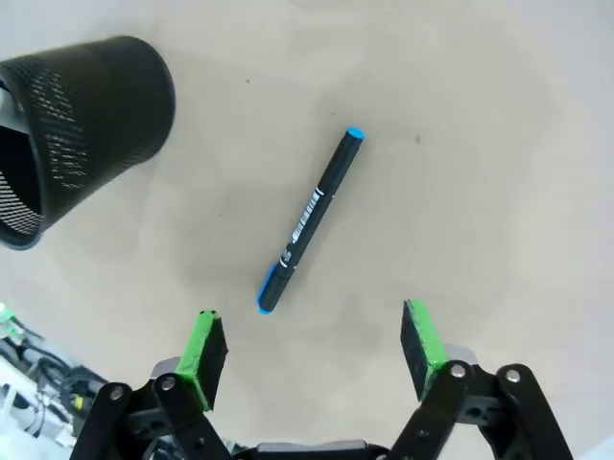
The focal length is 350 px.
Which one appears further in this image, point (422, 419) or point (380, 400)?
point (380, 400)

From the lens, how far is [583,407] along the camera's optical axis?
0.851 feet

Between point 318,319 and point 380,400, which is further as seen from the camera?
point 380,400

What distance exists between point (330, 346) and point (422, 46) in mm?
204

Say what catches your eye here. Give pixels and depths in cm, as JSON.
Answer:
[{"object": "holder", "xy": [81, 130], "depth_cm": 11.0}, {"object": "pen", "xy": [311, 218], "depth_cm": 18.8}]

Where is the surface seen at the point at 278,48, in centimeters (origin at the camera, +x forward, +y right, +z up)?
(15.0, -1.4, 9.2)

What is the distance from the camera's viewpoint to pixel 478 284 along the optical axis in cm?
20.0

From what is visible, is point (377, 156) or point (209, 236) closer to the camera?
point (377, 156)

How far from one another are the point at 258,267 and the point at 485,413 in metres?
0.161

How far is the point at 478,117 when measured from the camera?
0.151 metres

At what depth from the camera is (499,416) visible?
8.5 cm

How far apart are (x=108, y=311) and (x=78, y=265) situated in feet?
0.170

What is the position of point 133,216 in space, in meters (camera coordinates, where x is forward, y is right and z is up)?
(0.215, -0.118, 0.015)

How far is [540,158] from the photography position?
154 mm

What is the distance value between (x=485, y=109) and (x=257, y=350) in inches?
9.03

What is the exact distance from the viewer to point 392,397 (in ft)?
0.892

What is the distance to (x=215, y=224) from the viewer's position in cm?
20.8

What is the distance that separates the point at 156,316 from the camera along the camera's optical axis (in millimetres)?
265
